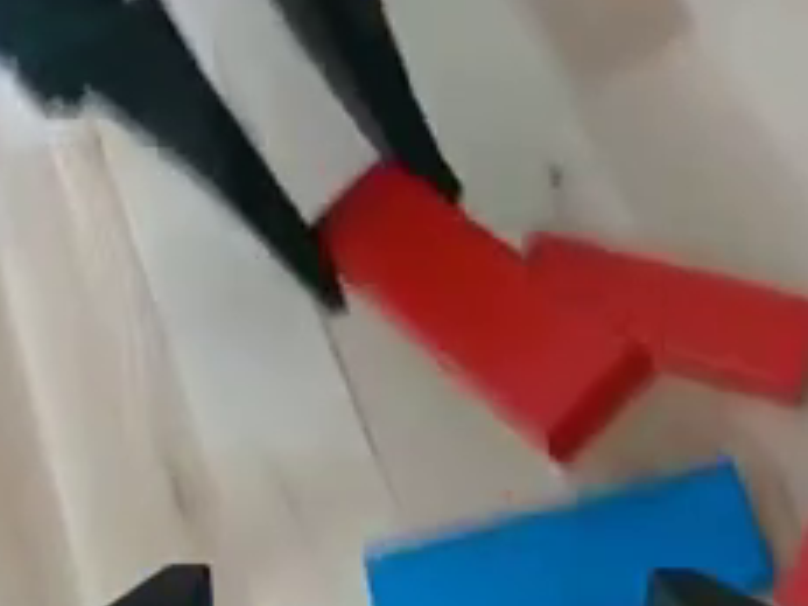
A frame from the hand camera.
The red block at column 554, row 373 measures 2.4 cm across.
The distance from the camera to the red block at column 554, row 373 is 19.5 cm.
